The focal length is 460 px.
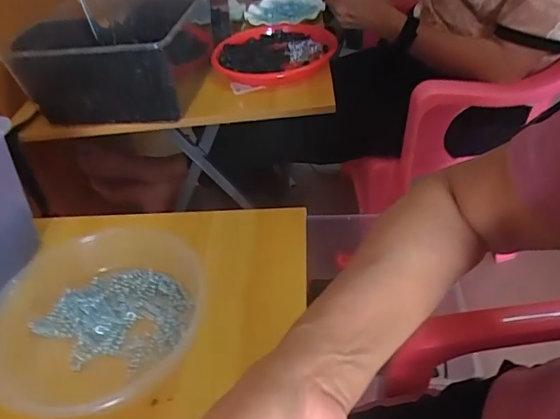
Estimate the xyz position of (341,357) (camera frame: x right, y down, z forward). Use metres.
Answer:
(0.037, 0.089, 0.277)

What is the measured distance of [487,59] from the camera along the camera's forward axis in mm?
759

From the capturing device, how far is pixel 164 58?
28.13 inches

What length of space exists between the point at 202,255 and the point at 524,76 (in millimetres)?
613

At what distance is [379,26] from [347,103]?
0.183 metres

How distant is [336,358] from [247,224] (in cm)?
27.8

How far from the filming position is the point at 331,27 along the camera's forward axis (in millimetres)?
963

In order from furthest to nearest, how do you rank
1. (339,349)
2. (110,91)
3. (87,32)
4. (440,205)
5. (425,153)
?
1. (87,32)
2. (425,153)
3. (110,91)
4. (440,205)
5. (339,349)

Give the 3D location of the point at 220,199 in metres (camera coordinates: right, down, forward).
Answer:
(-0.168, -0.029, 1.297)

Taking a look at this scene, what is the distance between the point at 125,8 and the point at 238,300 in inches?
30.55

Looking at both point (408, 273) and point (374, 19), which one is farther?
point (374, 19)

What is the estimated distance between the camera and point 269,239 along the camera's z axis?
21.25 inches

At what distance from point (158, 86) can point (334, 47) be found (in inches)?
13.64

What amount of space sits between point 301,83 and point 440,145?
279mm

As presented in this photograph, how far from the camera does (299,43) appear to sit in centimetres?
93.2

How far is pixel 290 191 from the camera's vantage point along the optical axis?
4.507 ft

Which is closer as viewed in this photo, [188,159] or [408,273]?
[408,273]

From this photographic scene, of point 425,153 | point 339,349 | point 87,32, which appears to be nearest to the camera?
point 339,349

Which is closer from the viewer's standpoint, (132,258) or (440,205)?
(440,205)

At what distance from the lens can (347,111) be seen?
2.590ft

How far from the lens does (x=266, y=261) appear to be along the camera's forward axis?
544 millimetres

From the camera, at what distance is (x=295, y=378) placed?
253 millimetres

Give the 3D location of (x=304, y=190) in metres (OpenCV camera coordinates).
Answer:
(0.073, -0.057, 1.385)
